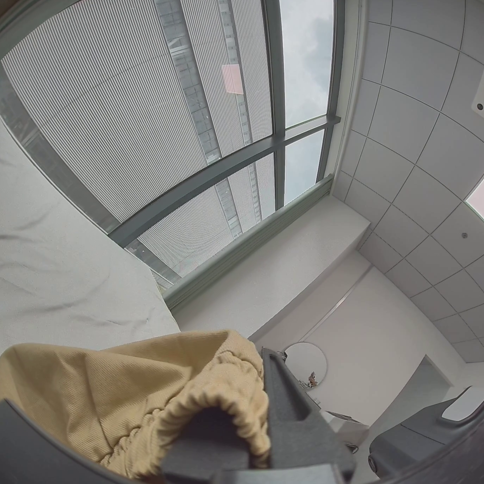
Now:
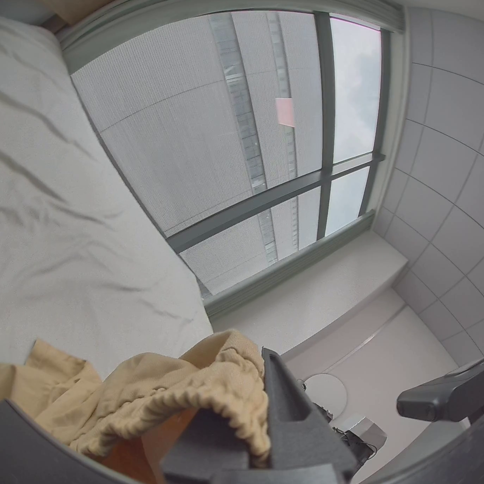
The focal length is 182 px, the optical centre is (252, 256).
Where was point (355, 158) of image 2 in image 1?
[308, 122]
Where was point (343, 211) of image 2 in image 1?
[302, 176]
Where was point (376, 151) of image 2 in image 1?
[331, 113]
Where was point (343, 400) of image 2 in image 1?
[324, 367]
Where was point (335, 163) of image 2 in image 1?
[287, 127]
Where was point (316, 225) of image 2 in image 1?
[274, 195]
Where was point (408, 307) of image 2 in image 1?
[374, 267]
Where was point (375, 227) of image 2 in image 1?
[334, 191]
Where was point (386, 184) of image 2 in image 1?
[344, 147]
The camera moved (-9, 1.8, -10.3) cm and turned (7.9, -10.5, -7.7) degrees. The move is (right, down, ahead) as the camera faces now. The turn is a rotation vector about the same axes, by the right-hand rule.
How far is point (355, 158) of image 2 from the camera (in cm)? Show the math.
In image 1: (308, 122)
Lens distortion: too large to triangulate
Depth by eye ≈ 178.1 cm
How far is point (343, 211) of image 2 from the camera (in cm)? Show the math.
In image 1: (302, 176)
Lens distortion: too large to triangulate
Depth by eye ≈ 230.3 cm
